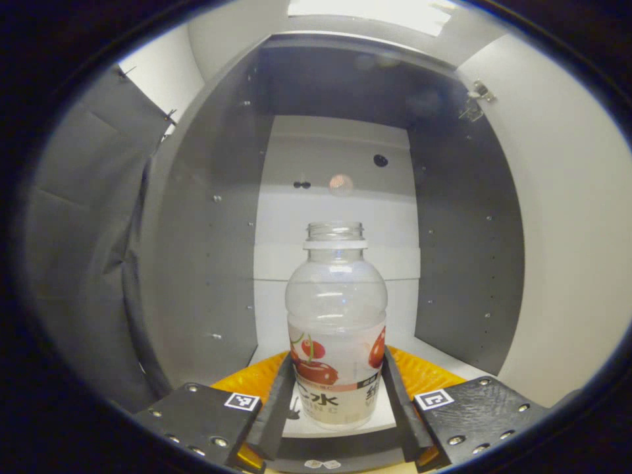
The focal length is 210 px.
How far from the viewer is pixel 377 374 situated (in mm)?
110

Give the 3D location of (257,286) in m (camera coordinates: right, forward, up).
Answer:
(-0.124, 0.416, -0.117)

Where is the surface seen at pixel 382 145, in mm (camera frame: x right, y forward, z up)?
(176, 505, 284)

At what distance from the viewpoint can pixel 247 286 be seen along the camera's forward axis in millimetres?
363

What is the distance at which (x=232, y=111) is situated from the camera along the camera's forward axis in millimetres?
203

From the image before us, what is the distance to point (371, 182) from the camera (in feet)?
1.583

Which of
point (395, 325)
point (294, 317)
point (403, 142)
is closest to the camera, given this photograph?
point (294, 317)

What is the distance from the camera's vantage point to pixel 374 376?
0.107 m

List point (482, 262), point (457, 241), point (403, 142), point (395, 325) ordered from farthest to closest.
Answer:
point (403, 142), point (395, 325), point (457, 241), point (482, 262)

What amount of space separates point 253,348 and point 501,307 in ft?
1.466

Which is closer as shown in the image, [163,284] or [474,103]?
[163,284]

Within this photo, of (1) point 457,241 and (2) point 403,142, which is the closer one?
(1) point 457,241

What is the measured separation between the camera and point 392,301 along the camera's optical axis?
1.446 ft

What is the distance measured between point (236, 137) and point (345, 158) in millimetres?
310

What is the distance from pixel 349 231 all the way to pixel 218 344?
0.211m

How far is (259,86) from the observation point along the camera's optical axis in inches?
10.89

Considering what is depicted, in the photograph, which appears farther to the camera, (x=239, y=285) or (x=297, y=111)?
(x=297, y=111)

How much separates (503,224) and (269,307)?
0.459 m

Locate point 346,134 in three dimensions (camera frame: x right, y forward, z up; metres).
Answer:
(0.077, 0.500, 0.313)

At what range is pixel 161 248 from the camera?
11.8 cm

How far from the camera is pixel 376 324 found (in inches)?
4.14

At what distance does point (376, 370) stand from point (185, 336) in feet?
0.493

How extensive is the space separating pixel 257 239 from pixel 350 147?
1.139 feet
